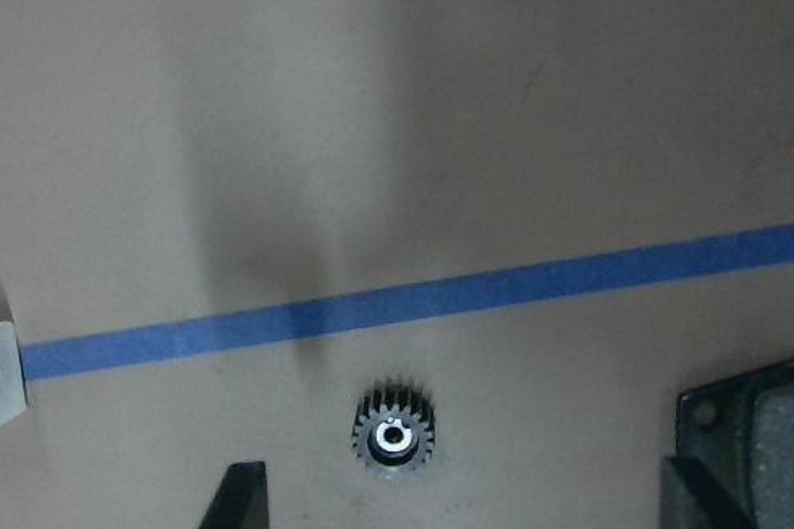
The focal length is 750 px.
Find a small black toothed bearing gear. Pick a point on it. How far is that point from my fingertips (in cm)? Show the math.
Where the fingertips would meet: pixel (460, 485), depth ≈ 16.0 cm
Small black toothed bearing gear: pixel (392, 432), depth ≈ 19.6 cm
Forward = object depth - fingertip depth = 19.6 - 16.0 = 3.6 cm
Right of the fingertips ≈ -1.5 cm
Down from the fingertips ≈ -0.1 cm
Distance = sqrt(forward^2 + right^2 + down^2) = sqrt(3.6^2 + (-1.5)^2 + (-0.1)^2) = 3.9 cm
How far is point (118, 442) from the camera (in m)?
0.204
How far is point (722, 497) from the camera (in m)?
0.130
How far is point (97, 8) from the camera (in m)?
0.182
